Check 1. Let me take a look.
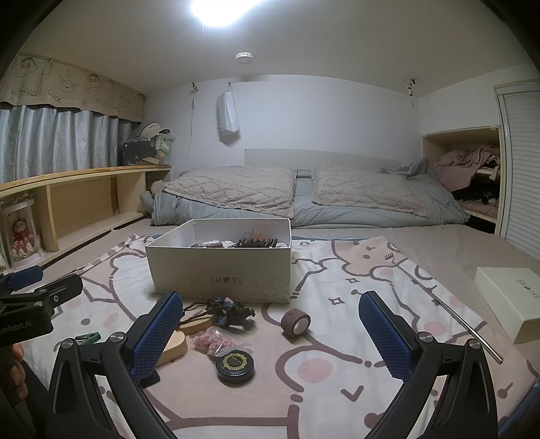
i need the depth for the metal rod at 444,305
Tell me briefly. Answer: Maybe 29.4 cm.
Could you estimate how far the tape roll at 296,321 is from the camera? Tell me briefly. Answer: 27.6 cm.
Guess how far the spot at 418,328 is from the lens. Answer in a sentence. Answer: I'd estimate 26.1 cm.
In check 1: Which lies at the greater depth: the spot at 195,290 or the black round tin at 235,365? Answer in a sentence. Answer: The spot at 195,290 lies farther out.
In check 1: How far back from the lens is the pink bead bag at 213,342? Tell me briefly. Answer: About 25.6 cm.
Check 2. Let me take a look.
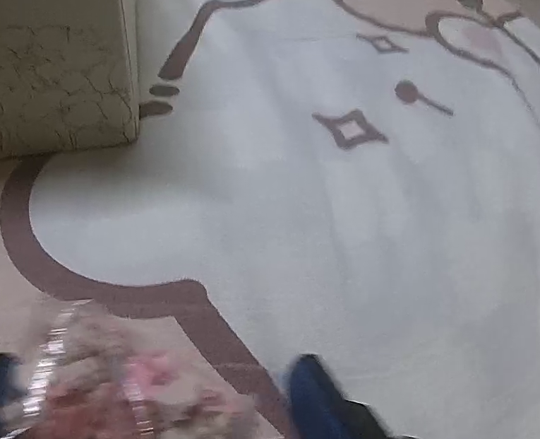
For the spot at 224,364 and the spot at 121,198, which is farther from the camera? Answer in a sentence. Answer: That's the spot at 121,198.
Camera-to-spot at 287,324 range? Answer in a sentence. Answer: I'd say 12.3 cm.
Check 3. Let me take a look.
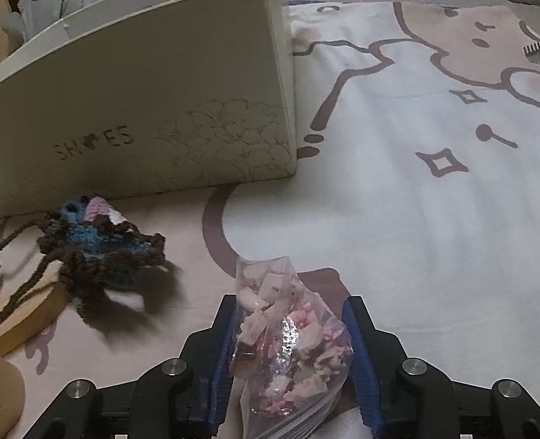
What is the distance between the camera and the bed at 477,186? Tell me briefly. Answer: Close to 16.2 cm.
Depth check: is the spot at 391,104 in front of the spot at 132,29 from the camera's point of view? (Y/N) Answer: N
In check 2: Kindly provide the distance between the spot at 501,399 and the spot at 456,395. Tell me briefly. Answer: roughly 1.8 cm
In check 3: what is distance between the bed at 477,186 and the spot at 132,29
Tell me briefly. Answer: Somewhere around 19.9 cm.
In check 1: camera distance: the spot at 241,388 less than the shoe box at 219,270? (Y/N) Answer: Y
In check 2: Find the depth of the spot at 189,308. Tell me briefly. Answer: Estimated at 12.1 cm.
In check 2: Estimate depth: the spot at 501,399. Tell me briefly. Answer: Estimated at 11.7 cm.
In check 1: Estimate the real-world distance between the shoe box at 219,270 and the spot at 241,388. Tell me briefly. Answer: Best guess: 22.0 cm.
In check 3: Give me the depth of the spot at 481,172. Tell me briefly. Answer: About 16.7 cm.
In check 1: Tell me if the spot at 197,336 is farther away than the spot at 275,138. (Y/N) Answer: N
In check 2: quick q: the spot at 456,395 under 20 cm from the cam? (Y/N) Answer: Y
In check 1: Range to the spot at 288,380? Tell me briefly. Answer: 20.6 cm from the camera.
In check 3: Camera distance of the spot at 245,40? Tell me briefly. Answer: Approximately 13.1 cm.
